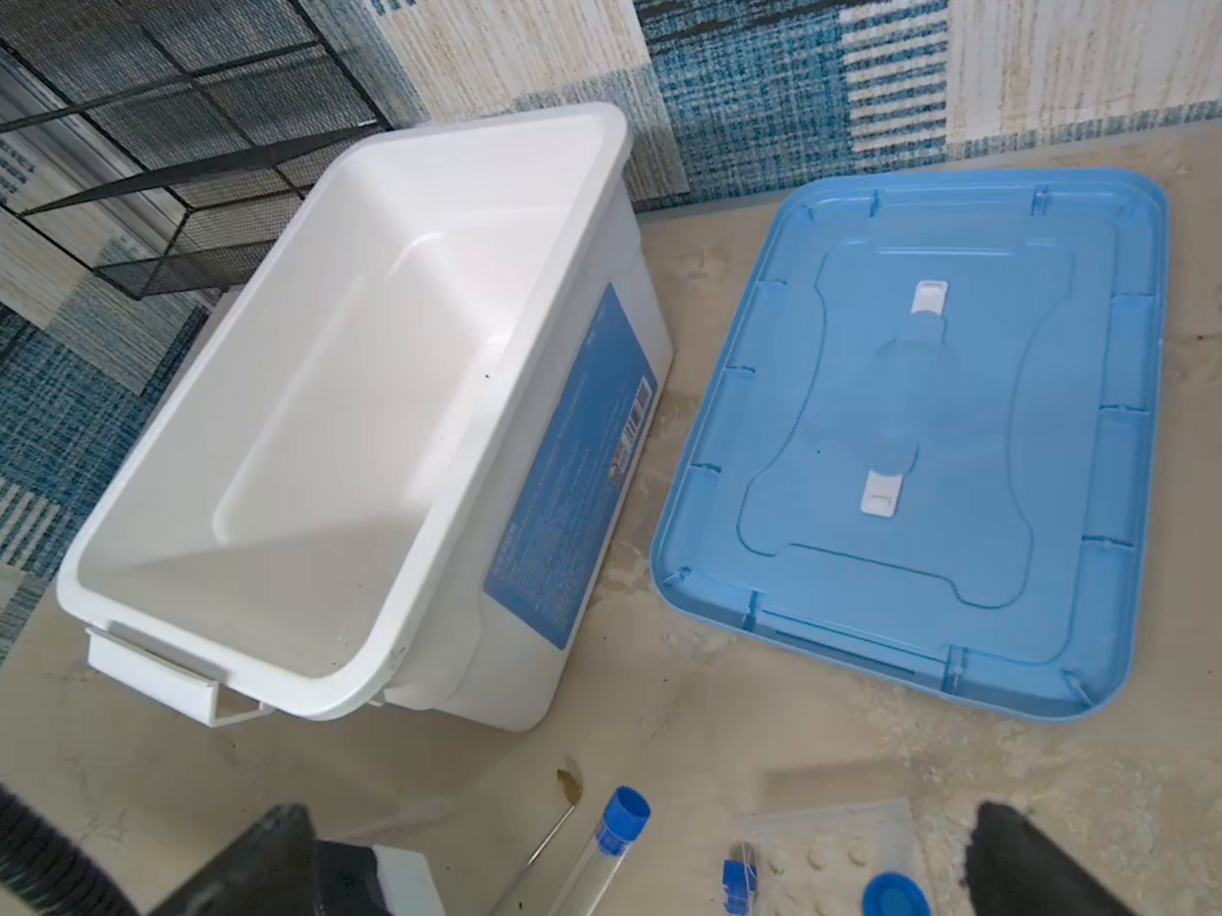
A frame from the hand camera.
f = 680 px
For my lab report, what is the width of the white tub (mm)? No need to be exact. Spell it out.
Two hundred sixty-two millimetres.
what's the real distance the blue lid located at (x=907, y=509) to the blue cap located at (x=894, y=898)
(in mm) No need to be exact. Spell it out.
Two hundred forty-one millimetres.
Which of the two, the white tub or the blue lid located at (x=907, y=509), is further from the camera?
The white tub.
